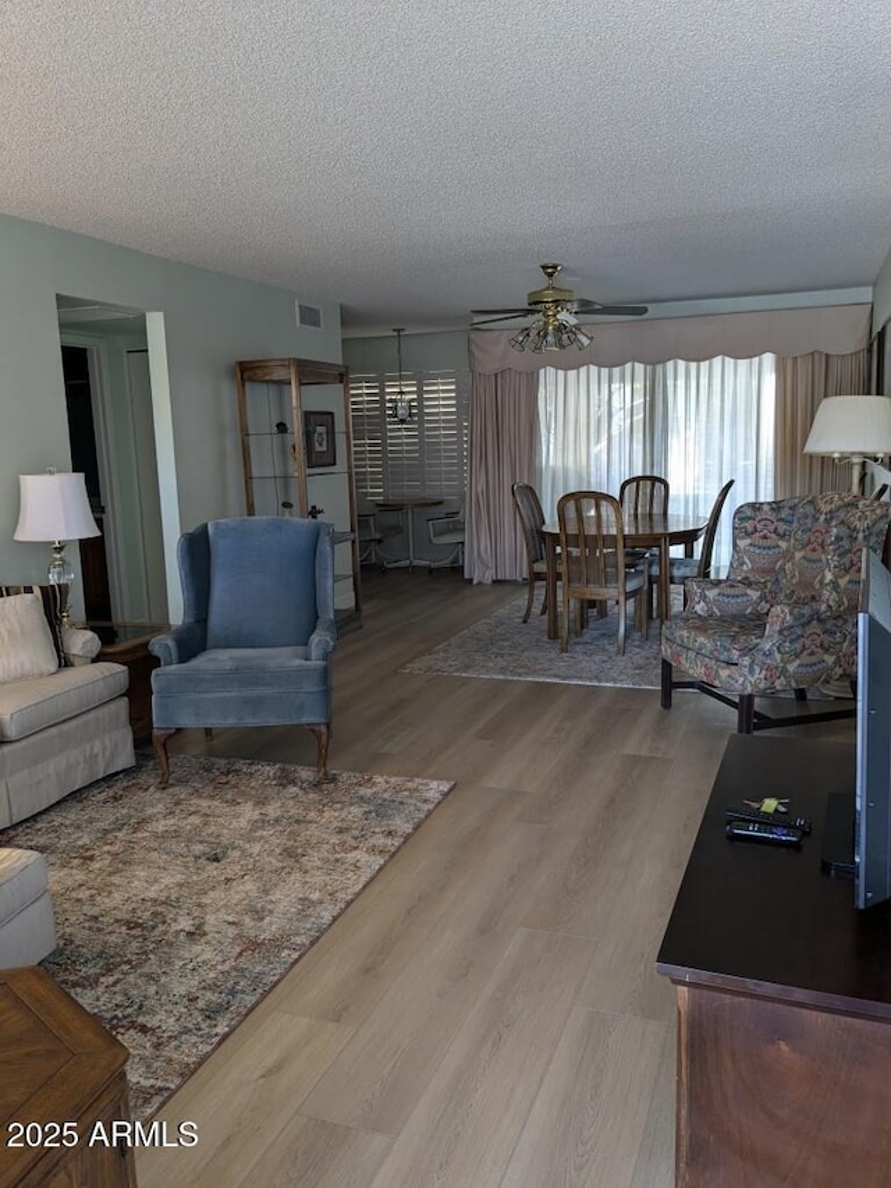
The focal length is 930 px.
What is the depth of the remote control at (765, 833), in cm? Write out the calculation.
Opposite edges: (726, 829), (803, 839)
True span across the line of sight ~ 14.3 cm
Apparent span = sqrt((803 - 726)**2 + (839 - 829)**2) = 78 px
Depth = focal length * true span / apparent span = 930 * 14.3 / 78 = 170.5 cm
